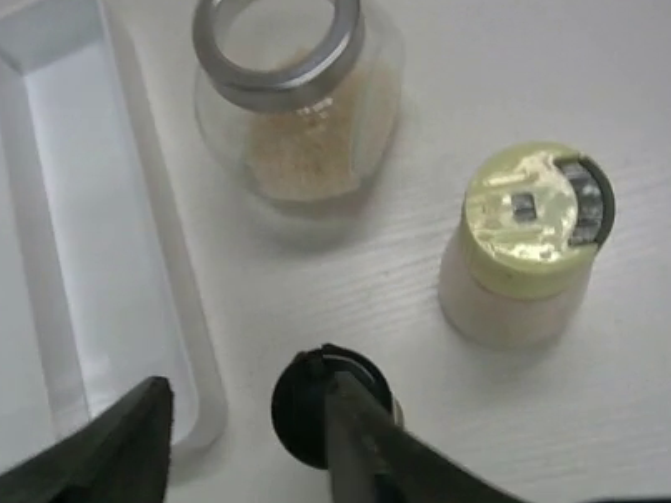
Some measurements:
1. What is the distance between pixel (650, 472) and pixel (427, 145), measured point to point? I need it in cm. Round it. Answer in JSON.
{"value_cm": 18}
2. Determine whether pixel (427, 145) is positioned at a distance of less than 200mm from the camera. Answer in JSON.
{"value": false}
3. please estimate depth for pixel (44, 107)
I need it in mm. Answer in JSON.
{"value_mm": 393}
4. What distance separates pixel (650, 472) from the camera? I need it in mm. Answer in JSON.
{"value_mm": 289}
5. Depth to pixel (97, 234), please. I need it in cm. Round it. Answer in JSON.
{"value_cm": 36}
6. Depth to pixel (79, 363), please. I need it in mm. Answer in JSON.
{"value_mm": 338}
